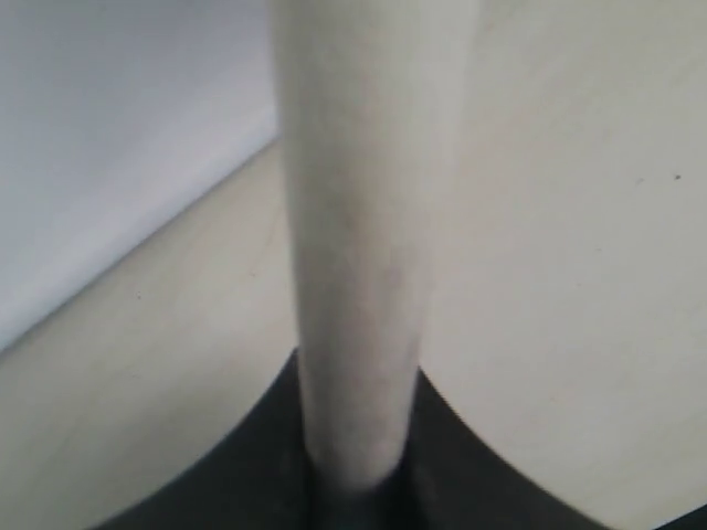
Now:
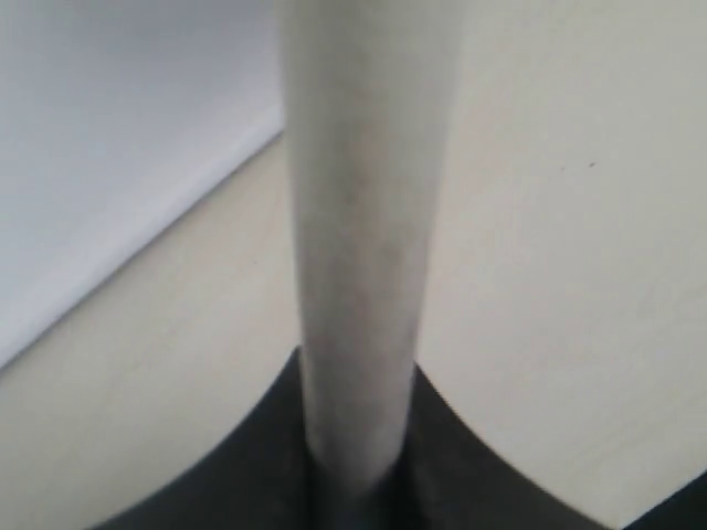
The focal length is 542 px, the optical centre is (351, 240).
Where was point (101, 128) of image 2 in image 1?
[53, 111]
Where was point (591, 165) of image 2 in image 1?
[673, 177]
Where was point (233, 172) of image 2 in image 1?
[225, 171]
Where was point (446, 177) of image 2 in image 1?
[491, 185]
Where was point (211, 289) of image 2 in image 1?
[200, 302]
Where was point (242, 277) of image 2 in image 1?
[237, 290]
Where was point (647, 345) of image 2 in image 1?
[702, 374]
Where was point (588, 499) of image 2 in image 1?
[609, 515]
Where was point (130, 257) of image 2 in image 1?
[101, 265]
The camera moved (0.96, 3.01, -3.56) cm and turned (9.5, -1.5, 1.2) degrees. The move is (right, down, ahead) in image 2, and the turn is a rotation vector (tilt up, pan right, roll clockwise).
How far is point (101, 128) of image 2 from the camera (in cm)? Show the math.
In image 1: (53, 111)
Lens distortion: small
Without the rotation = (53, 111) rotated by (-9.5, 1.5, -1.2) degrees = (76, 210)
Shift in y = 210 − 128 = 82 px
Pixels from centre = 210 − 240 = -30 px
Depth = (focal length × move down − pixels from centre × move ahead) / shift = (542 × 3.01 − (-30) × (-3.56)) / 82 = (1631.42 − 106.8) / 82 = 1524.62 / 82 = 18.6 cm
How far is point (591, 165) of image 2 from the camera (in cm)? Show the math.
In image 1: (673, 177)
Lens distortion: small
Without the rotation = (673, 177) rotated by (-9.5, 1.5, -1.2) degrees = (690, 260)
Shift in x = 690 − 591 = 99 px
Pixels from centre = 690 − 351 = 339 px
Depth = (focal length × move right − pixels from centre × move ahead) / shift = (542 × 0.96 − 339 × (-3.56)) / 99 = (520.32 − (-1206.84)) / 99 = 1727.16 / 99 = 17.4 cm
